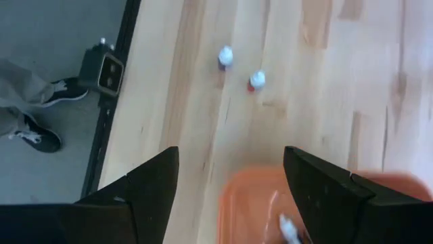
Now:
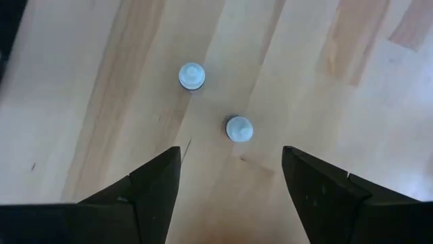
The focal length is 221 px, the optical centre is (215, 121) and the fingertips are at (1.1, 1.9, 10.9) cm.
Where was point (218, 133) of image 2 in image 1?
[246, 90]
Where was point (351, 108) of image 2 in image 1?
[326, 62]
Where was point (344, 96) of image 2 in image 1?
[319, 56]
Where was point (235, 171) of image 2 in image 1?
[260, 113]
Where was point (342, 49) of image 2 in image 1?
[310, 29]
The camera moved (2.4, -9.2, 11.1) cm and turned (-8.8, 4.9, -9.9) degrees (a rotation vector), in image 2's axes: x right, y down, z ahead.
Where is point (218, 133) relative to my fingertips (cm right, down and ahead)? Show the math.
Match in image 1: (246, 90)
Lens distortion: small
Corrected for the turn = (246, 90) rotated by (8.8, -4.9, 9.9) degrees = (236, 59)
Parallax in y = 59 - 133 = -74 px
Pixels from centre = 59 - 121 = -62 px
Depth = (focal length * move down - pixels from centre * move ahead) / parallax = (221 * (-9.2) - (-62) * 11.1) / (-74) = (-2033.2 - (-688.2)) / (-74) = -1345 / (-74) = 18.2 cm
Right of the camera = (x - centre x) * depth / focal length = (218 - 215) * 18.2 / 221 = 0.2 cm
Down from the camera = (y - centre y) * depth / focal length = (133 - 121) * 18.2 / 221 = 1.0 cm
Offset = (right, down, depth) - fingertips = (0.2, 1.0, 18.2) - (1.1, 1.9, 10.9) = (-0.9, -0.9, 7.3) cm
Between the fingers? no
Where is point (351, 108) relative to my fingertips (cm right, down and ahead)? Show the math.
Match in image 1: (326, 62)
Lens distortion: small
Corrected for the turn = (326, 62) rotated by (8.8, -4.9, 9.9) degrees = (319, 46)
Parallax in y = 46 - 108 = -62 px
Pixels from centre = 46 - 121 = -75 px
Depth = (focal length * move down - pixels from centre * move ahead) / parallax = (221 * (-9.2) - (-75) * 11.1) / (-62) = (-2033.2 - (-832.5)) / (-62) = -1200.7 / (-62) = 19.4 cm
Right of the camera ≈ 12.1 cm
Down from the camera ≈ -1.2 cm
Offset = (right, down, depth) - fingertips = (12.1, -1.2, 19.4) - (1.1, 1.9, 10.9) = (11.0, -3.1, 8.5) cm
Between the fingers? no
